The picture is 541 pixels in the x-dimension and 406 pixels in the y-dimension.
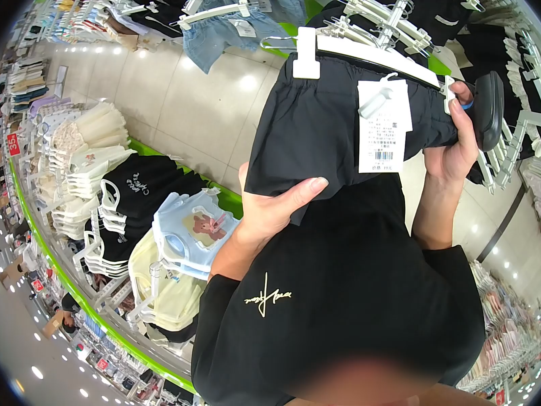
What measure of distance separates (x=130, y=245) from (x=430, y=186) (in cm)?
115.9

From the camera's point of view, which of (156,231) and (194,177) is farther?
(194,177)

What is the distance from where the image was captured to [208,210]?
1061mm

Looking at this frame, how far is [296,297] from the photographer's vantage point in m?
0.226

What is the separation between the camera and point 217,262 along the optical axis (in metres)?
0.413

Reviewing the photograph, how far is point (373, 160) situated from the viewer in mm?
211

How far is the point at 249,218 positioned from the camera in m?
0.260

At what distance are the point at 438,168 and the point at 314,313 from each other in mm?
252

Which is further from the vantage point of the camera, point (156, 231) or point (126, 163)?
point (126, 163)

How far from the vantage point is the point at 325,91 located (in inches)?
6.73

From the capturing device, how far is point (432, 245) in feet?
1.002

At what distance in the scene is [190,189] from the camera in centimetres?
108.4

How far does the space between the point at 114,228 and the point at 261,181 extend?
99.5 centimetres

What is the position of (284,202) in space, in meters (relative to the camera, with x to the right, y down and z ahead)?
(0.015, -0.001, 0.222)

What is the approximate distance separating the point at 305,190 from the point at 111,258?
1.104 metres

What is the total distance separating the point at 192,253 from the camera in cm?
80.3

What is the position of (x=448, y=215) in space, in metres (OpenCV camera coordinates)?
(0.305, 0.022, 0.261)

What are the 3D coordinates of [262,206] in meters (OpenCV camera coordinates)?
(-0.009, 0.004, 0.238)

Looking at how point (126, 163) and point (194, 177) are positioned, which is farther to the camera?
point (194, 177)

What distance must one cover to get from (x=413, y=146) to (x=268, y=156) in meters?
0.165

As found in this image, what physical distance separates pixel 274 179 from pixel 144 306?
837mm

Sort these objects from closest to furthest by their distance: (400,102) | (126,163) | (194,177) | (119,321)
1. (400,102)
2. (119,321)
3. (126,163)
4. (194,177)

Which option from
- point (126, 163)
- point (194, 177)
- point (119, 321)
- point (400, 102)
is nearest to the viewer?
point (400, 102)
